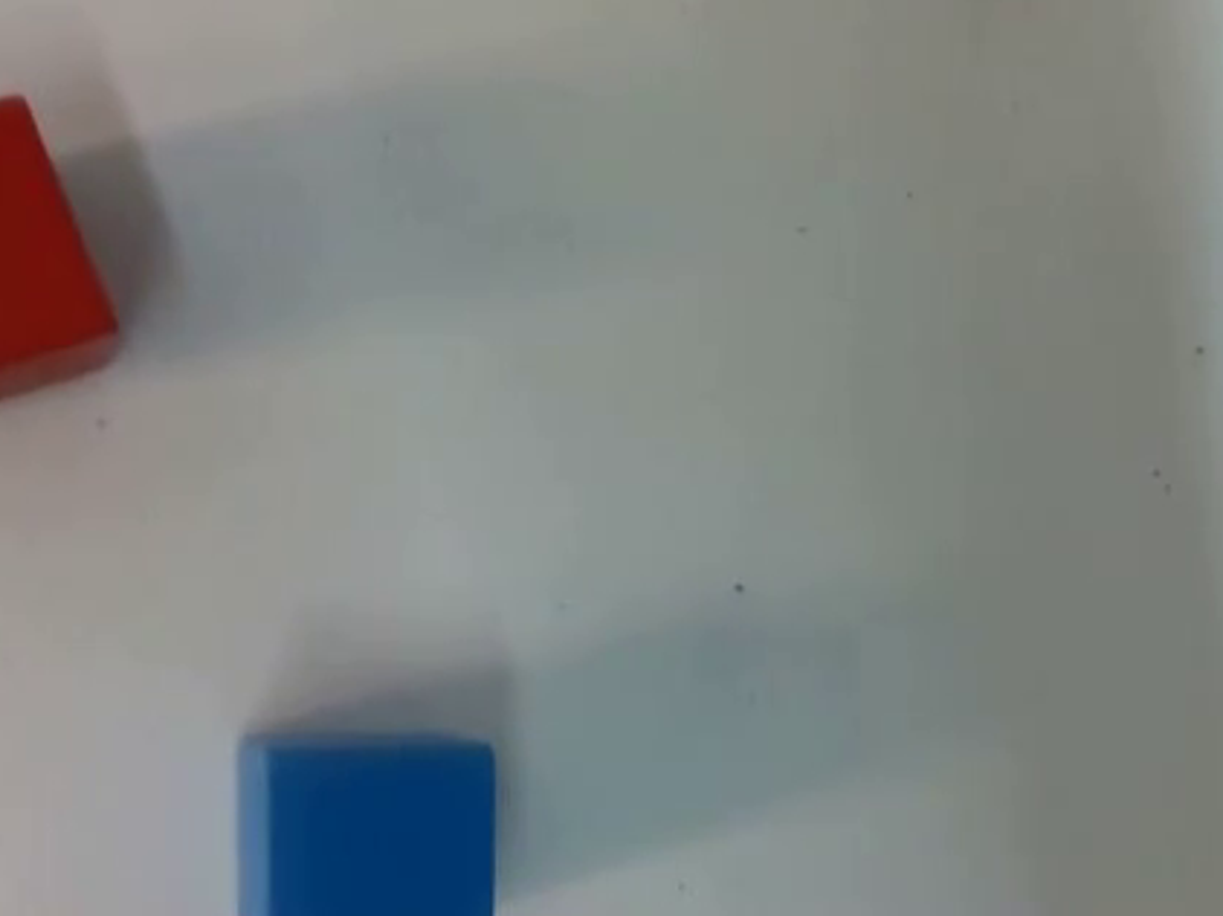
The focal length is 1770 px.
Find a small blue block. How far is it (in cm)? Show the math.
Position in the image: (369, 847)
Edges: (239, 847), (497, 847)
Apparent size = 497 - 239 = 258 px
Physical size ≈ 3.4 cm
Depth = focal length · physical size / apparent size = 1770 · 3.4 / 258 = 23.3 cm
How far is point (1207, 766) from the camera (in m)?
0.321
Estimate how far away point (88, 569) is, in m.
0.241
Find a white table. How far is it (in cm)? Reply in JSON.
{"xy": [862, 410], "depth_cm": 29.1}
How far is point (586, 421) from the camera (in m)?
0.271
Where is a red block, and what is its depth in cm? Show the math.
Position in the image: (13, 247)
Edges: (26, 100), (26, 389)
Apparent size = 389 - 100 = 289 px
Physical size ≈ 3.5 cm
Depth = focal length · physical size / apparent size = 1770 · 3.5 / 289 = 21.4 cm
